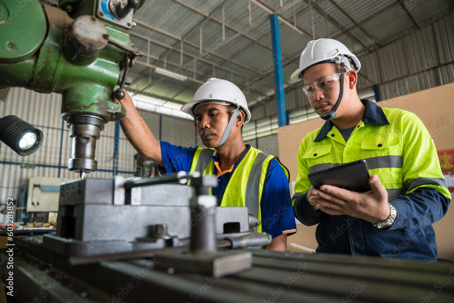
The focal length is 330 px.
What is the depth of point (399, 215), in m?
0.98
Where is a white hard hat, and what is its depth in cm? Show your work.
Location: (217, 96)
Opposite edges: (181, 106), (244, 96)
Size in pixels = sqrt((244 - 181)^2 + (106 - 96)^2) = 64 px
Physical size: about 30.4 cm
Distance from the camera = focal length * physical size / size in pixels = 330 * 30.4 / 64 = 156.8 cm
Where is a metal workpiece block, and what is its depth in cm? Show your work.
Location: (132, 221)
Opposite edges: (82, 223), (189, 219)
Size in pixels = sqrt((189 - 82)^2 + (223 - 219)^2) = 107 px
Physical size: about 23.7 cm
Distance from the camera = focal length * physical size / size in pixels = 330 * 23.7 / 107 = 73.1 cm
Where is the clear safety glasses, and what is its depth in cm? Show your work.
Location: (321, 84)
Opposite edges: (304, 92), (341, 74)
Size in pixels = sqrt((341 - 304)^2 + (92 - 74)^2) = 41 px
Physical size: about 16.3 cm
Distance from the camera = focal length * physical size / size in pixels = 330 * 16.3 / 41 = 131.2 cm
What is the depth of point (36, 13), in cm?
80.9
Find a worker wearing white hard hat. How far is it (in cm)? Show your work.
Location: (383, 156)
Opposite edges: (313, 40), (403, 256)
Size in pixels = sqrt((403 - 313)^2 + (256 - 40)^2) = 234 px
Physical size: about 82.5 cm
Distance from the camera = focal length * physical size / size in pixels = 330 * 82.5 / 234 = 116.3 cm
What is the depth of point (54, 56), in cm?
83.7
